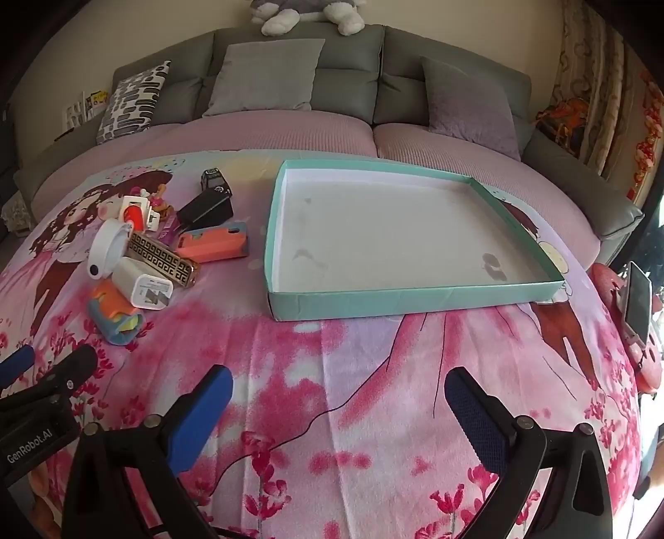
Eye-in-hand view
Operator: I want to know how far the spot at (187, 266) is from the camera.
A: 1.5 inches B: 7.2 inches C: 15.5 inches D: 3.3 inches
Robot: B
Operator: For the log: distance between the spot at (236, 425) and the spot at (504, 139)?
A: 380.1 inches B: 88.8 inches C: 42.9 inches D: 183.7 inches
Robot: C
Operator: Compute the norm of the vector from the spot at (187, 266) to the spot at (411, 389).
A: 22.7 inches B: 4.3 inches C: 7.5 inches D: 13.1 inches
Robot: C
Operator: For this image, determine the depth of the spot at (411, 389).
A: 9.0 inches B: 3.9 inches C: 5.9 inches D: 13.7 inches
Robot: C
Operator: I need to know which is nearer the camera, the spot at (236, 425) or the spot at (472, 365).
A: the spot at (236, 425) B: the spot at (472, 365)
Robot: A
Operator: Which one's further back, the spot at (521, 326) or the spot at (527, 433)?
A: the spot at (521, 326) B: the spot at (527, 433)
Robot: A
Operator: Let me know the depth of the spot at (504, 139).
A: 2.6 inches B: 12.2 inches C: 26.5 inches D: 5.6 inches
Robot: C
